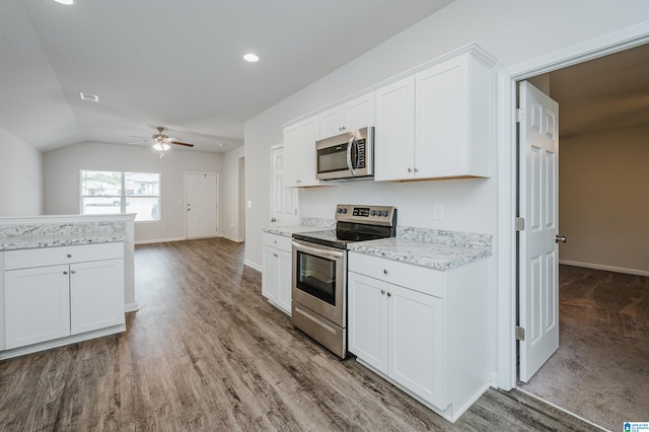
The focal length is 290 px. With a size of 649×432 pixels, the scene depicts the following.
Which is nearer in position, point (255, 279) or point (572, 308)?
point (572, 308)

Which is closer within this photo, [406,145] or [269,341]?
[406,145]

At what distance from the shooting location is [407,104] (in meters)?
2.14

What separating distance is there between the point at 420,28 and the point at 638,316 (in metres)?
3.77

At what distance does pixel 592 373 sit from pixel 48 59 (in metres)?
5.82

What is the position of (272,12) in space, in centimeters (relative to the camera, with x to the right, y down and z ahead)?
(-43, -166, 237)

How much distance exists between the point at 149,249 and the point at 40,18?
582 cm

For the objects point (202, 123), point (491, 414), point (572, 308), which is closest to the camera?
point (491, 414)

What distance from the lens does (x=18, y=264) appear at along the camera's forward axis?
7.75ft

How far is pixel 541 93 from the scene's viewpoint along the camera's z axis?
2174mm

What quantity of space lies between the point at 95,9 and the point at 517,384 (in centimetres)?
427

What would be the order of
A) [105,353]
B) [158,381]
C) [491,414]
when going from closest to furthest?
[491,414], [158,381], [105,353]

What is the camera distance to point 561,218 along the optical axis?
5879 mm

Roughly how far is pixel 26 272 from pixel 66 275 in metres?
0.25

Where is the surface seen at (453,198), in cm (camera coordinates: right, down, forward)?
(99, -14, 221)

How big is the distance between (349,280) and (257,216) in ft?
11.3

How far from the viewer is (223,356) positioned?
2.39 metres

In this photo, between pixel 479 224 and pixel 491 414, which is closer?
pixel 491 414

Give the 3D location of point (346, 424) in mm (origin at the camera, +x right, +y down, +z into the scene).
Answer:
(125, 1192, 1653)

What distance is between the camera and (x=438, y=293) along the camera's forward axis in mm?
1636

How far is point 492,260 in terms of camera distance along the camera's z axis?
2002 mm

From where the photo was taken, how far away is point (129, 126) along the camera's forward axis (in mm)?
6031

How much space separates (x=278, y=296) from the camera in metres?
3.29
